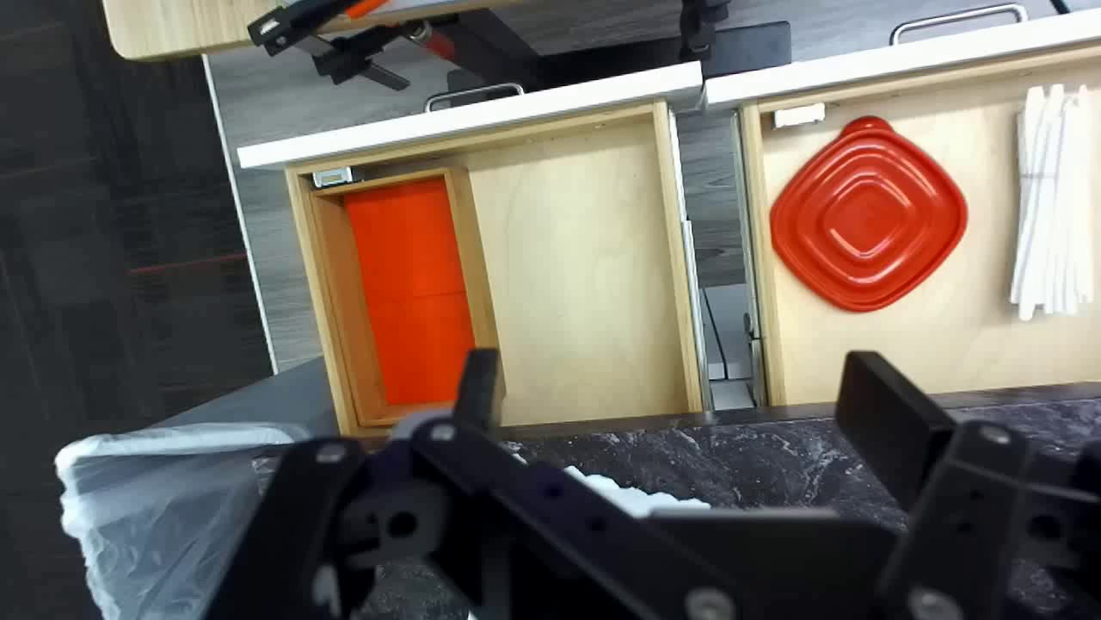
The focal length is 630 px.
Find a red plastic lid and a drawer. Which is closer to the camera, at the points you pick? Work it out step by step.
Red plastic lid: pixel (870, 209), depth ≈ 61.4 cm
Drawer: pixel (556, 229), depth ≈ 68.1 cm
Depths: 61.4 < 68.1
Answer: red plastic lid
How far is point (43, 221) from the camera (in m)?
1.683
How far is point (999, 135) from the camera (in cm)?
58.4
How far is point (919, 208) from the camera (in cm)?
60.4
